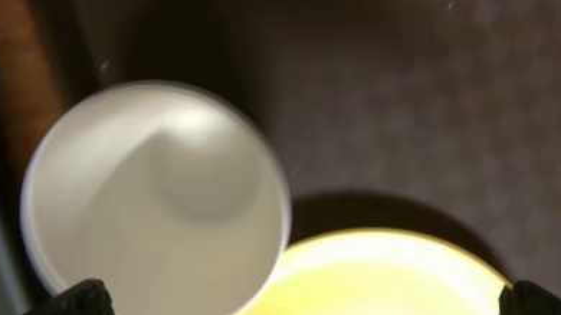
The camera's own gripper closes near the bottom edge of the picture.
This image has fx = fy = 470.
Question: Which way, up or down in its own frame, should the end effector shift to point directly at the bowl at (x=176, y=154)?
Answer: down

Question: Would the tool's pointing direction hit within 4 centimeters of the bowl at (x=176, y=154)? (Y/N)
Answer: N

